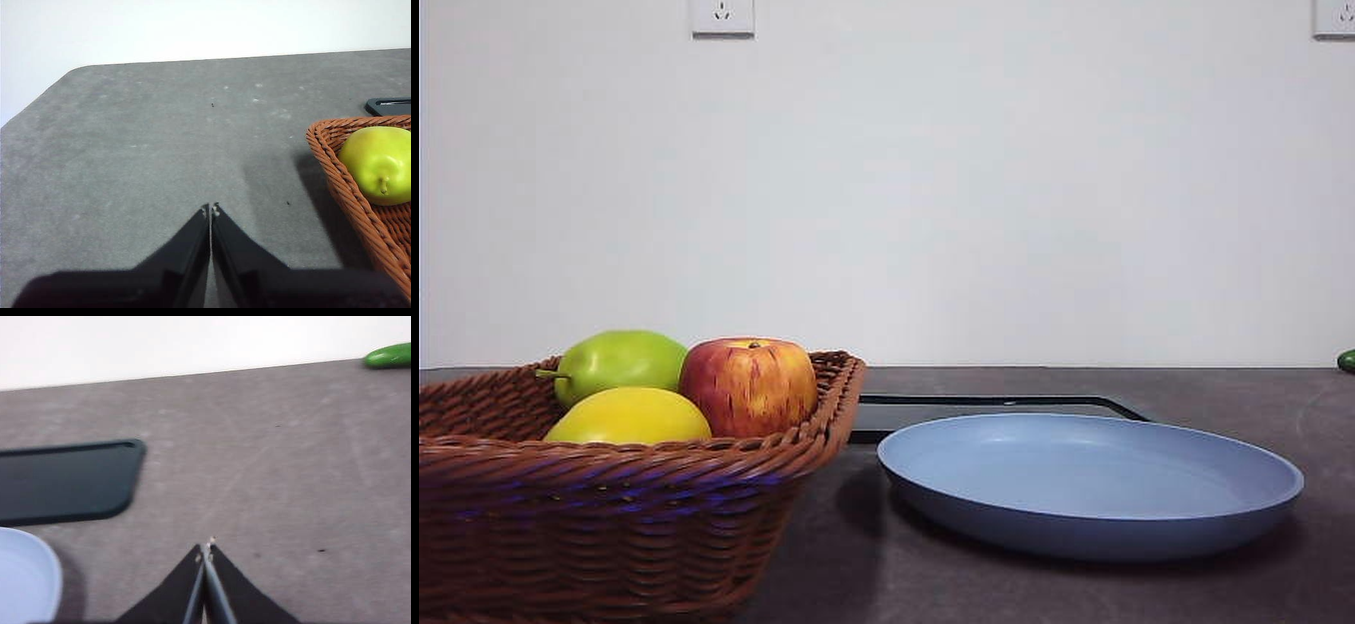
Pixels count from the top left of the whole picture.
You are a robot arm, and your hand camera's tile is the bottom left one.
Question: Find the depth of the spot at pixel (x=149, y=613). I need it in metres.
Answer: Its depth is about 0.08 m.

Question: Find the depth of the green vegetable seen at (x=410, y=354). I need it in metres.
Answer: Its depth is about 0.64 m.

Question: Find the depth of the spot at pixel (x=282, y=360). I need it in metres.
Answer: Its depth is about 0.75 m.

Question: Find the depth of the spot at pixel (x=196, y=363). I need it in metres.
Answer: Its depth is about 0.75 m.

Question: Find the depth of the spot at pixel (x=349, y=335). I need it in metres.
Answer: Its depth is about 0.72 m.

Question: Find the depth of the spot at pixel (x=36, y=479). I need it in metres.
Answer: Its depth is about 0.42 m.

